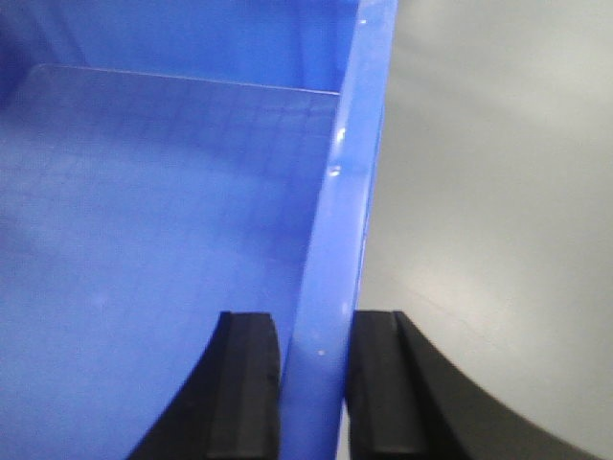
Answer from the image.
1. Is it the spot at <240, 356> or the spot at <212, 164> that's closer to the camera? Tell me briefly.
The spot at <240, 356>, it seems.
2. Can you tell if the spot at <294, 126> is closer to the camera than the spot at <344, 378>?
No.
3. How far apart are the spot at <114, 64> and the spot at <240, 356> in real space, point to point? Tell me briefly.
That's roughly 14 inches.
4. The spot at <39, 299> is less than 20 inches from camera, true?
Yes.
5. Distance of the spot at <114, 64> from camera < 10 inches?
No.
6. The spot at <148, 355> is less than 9 inches from camera, true?
No.
7. What's the as-the-crow-flies distance from the spot at <148, 355> to the spot at <39, 299>? Tell me briefly.
About 4 inches apart.
